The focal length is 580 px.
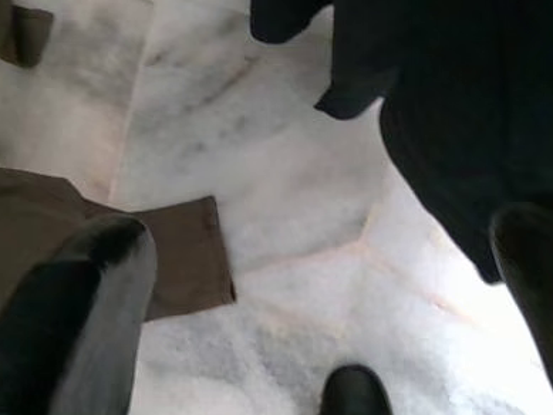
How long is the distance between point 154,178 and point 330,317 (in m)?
0.259

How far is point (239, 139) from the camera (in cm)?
65.8

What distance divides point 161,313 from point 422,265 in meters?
0.291

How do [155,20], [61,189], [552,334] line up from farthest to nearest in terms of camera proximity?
1. [155,20]
2. [61,189]
3. [552,334]

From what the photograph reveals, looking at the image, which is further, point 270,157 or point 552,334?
point 270,157

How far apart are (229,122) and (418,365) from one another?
33.7 centimetres

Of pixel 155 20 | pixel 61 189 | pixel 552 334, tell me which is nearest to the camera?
pixel 552 334

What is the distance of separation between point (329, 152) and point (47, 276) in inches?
22.76

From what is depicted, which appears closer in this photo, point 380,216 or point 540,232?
point 540,232

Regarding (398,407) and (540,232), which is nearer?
(540,232)

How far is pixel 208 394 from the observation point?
2.066 feet

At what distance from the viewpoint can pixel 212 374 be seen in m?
0.631

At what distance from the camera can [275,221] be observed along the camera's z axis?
0.638 meters

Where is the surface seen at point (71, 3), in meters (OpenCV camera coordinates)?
(-0.261, -0.261, 0.722)

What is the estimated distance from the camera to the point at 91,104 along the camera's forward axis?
0.700 metres

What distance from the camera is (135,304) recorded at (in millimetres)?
90

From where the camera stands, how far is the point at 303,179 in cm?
63.8

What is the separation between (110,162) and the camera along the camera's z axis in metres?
0.686

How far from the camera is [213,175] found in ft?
2.159

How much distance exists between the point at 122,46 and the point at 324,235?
1.122 feet

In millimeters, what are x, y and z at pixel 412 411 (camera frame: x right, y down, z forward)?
(141, 211, 595)

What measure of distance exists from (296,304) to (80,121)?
34.8 centimetres

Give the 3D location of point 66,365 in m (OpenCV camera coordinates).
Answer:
(-0.022, 0.017, 0.060)
